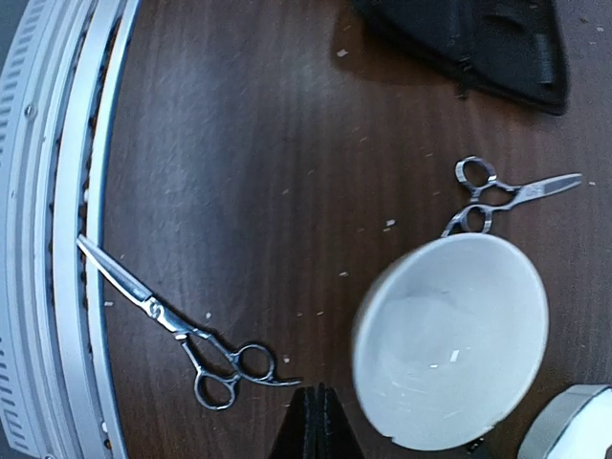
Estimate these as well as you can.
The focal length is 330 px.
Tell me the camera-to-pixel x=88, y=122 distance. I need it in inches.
around 7.0 inches
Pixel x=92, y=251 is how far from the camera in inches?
around 6.9 inches
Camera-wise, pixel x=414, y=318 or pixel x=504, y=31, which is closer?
pixel x=414, y=318
